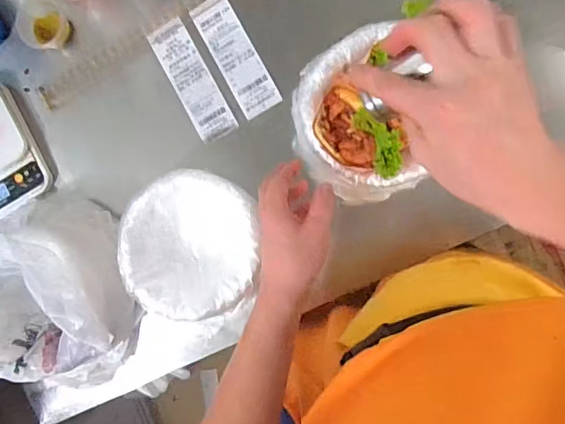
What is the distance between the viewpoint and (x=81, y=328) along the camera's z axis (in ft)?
1.699

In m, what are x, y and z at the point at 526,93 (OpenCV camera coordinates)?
(0.161, -0.078, 0.331)

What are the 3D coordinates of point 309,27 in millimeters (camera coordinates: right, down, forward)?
(33, -248, 644)

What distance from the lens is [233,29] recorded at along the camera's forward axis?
64.2cm

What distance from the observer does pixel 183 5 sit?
0.642 m

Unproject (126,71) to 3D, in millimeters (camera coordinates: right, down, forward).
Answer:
(-228, -203, 662)

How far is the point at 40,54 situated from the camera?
683 millimetres

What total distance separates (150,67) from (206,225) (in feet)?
0.901

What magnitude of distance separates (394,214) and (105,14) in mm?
516

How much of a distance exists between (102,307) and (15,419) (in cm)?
55.3

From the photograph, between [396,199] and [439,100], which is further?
[396,199]

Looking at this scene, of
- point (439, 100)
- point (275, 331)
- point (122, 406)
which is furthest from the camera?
point (122, 406)

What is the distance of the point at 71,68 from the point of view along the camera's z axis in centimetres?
64.4

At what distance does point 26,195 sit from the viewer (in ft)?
2.150

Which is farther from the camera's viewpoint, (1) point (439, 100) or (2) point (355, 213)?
(2) point (355, 213)

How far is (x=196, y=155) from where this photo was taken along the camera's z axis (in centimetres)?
67.1

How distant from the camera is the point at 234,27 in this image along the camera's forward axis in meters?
0.642

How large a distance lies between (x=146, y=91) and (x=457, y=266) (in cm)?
48.0

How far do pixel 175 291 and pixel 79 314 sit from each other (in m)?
0.116

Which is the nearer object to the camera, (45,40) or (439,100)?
(439,100)

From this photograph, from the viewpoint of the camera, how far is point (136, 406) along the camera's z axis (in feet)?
4.178

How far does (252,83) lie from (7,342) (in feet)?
1.557

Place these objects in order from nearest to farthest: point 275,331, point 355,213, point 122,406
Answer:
point 275,331 < point 355,213 < point 122,406
